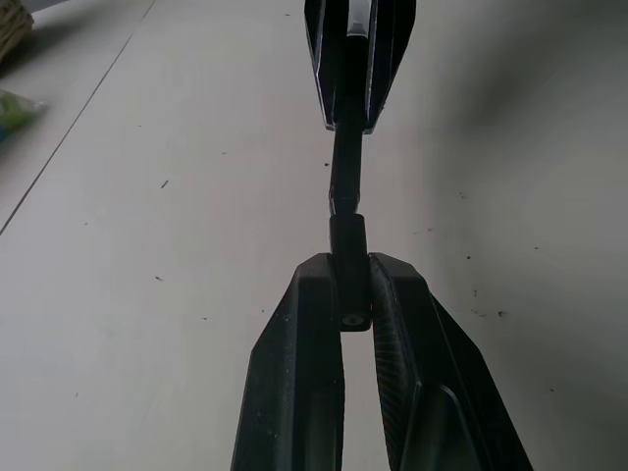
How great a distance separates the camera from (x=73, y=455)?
0.117 metres

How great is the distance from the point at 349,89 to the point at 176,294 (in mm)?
97

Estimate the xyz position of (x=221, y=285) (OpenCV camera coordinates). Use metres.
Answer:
(-0.034, 0.018, 0.143)

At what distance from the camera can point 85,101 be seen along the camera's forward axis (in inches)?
11.11

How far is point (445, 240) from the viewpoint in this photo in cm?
12.9

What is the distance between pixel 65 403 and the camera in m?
0.130

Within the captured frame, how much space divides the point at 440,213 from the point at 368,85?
0.165 feet

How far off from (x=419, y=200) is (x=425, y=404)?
0.090 meters

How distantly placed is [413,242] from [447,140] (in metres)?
0.050

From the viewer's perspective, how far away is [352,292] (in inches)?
3.67

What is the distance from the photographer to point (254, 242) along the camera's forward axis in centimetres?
15.0

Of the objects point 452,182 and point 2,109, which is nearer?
point 452,182

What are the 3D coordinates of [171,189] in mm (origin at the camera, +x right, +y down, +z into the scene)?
(-69, -23, 186)

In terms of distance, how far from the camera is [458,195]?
5.44 inches

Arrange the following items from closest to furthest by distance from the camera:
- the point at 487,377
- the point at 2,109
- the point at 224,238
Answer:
the point at 487,377, the point at 224,238, the point at 2,109

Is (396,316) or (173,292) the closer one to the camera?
(396,316)

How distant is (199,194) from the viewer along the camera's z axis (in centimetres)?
17.8

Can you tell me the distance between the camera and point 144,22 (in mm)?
359

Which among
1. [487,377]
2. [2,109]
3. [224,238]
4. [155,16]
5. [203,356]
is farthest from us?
[155,16]

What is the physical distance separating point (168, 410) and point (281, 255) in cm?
6.2

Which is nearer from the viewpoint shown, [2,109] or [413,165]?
[413,165]

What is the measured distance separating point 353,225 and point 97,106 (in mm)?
250

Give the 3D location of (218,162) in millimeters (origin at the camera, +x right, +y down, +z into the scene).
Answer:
(-47, -36, 189)
